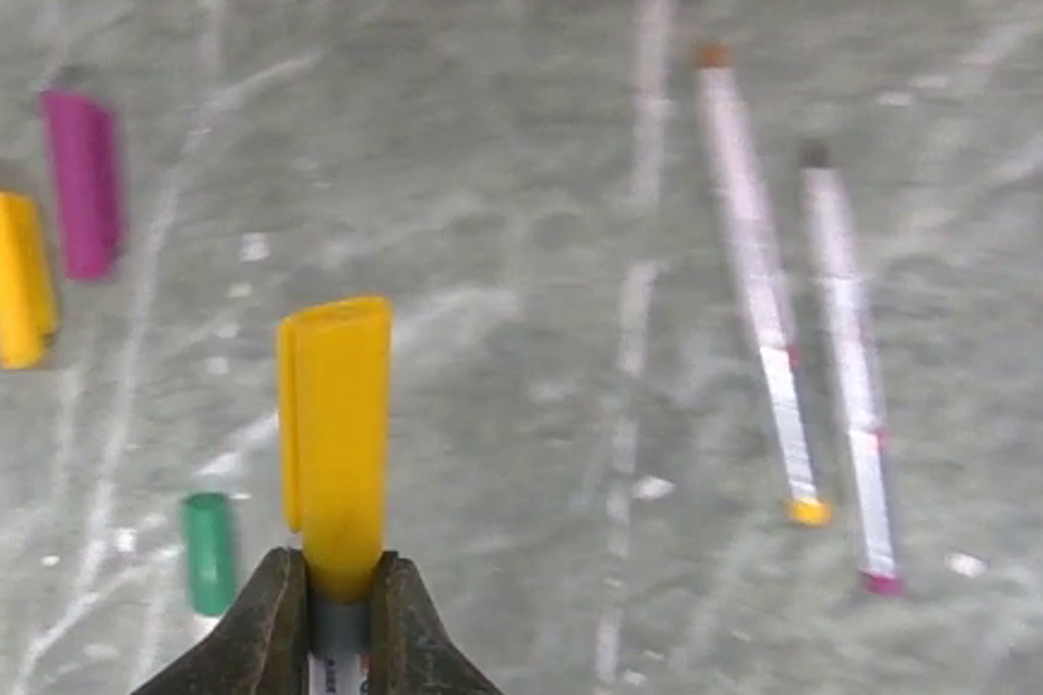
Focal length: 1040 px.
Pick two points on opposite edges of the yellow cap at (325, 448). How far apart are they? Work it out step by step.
Actual span ≈ 1.4 cm
Endpoints: (281, 448), (384, 448)
Span in pixels = 384 - 281 = 103 px
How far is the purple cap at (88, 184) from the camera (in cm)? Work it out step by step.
Actual span ≈ 4.1 cm
Endpoints: (75, 93), (101, 276)
Span in pixels = √((101 - 75)² + (276 - 93)²) = 185 px
Depth = focal length × actual span / span in pixels = 1040 × 4.1 / 185 = 23.0 cm
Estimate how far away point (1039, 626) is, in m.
0.333
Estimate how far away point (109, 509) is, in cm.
26.6
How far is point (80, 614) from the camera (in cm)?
27.3
